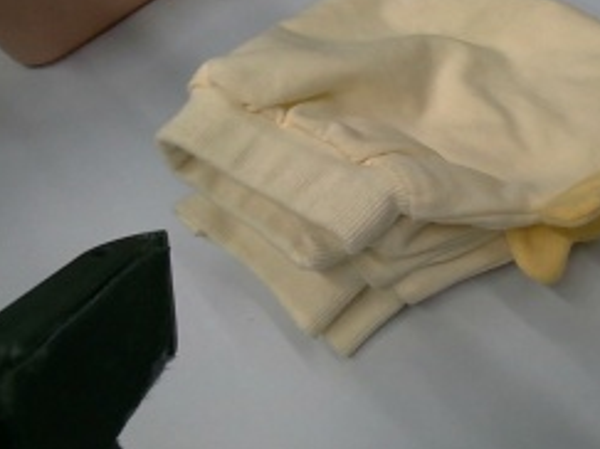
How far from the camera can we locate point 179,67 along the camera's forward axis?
352 mm

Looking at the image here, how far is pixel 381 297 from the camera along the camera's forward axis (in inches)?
8.12

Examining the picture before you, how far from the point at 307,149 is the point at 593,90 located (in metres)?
0.120

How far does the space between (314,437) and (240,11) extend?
28.0cm

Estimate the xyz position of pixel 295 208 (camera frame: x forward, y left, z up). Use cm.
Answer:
(18.1, 0.1, 0.5)

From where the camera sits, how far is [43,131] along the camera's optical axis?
35.9 centimetres

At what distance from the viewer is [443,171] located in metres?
0.176

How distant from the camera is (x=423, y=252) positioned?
191mm

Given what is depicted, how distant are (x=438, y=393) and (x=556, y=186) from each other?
0.284ft

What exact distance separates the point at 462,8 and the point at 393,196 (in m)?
0.124

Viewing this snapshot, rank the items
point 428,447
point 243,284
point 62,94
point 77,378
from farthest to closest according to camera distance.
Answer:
point 62,94 → point 243,284 → point 428,447 → point 77,378

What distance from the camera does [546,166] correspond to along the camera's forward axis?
189 mm

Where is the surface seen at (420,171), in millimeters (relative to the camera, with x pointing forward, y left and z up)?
(174, -40, 18)

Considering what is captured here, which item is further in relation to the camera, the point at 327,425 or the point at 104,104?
the point at 104,104

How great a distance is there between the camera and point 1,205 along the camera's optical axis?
1.091 feet

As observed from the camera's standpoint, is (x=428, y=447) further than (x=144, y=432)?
No

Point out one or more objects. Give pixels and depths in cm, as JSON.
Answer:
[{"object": "garment", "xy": [433, 134], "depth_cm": 21.0}]

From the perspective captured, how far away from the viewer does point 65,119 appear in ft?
1.177
